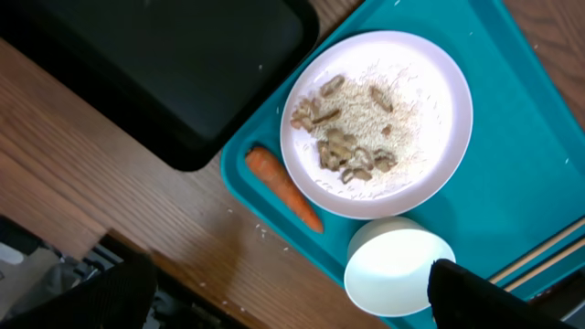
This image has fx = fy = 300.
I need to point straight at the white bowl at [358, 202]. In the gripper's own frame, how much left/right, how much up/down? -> Right 7.2 cm and down 10.9 cm
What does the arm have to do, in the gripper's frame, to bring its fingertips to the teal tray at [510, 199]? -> Right 25.1 cm, down 11.3 cm and forward 21.8 cm
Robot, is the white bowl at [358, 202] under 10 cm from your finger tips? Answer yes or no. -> No
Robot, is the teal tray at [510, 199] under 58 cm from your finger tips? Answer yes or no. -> Yes
